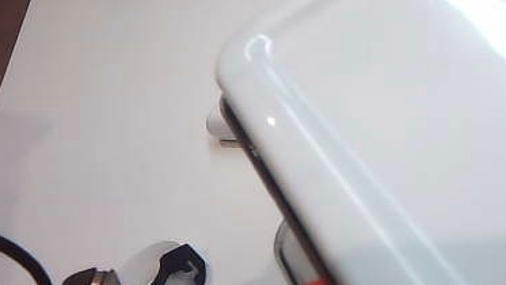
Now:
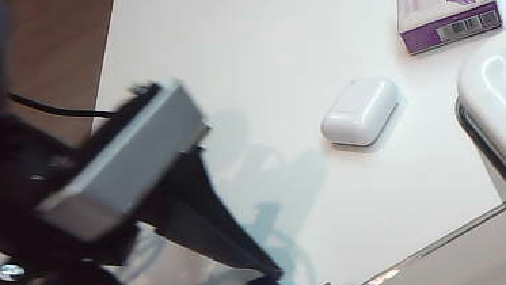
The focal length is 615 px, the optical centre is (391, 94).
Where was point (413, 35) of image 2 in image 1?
hidden
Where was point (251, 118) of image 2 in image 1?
[143, 120]
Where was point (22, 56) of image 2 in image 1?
out of view
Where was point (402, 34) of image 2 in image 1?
hidden
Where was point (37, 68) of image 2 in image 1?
out of view
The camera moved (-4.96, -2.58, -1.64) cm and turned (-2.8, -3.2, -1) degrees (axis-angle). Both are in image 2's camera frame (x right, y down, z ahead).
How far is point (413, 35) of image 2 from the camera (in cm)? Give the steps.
Match in image 1: hidden, so can't triangulate
Depth: about 45.9 cm
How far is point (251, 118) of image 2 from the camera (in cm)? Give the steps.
Match in image 1: (143, 120)
Lens distortion: small
With the camera's turn undone = (143, 120) rotated by (2.8, 3.2, 1) degrees = (182, 86)
Disparity in x = 182 - 251 = -69 px
Pixels from centre = 182 - 391 = -209 px
Depth = (focal length * move right - pixels from centre * move ahead) / disparity = (615 * (-4.96) - (-209) * (-1.64)) / (-69) = (-3050.4 - 342.76) / (-69) = -3393.16 / (-69) = 49.2 cm
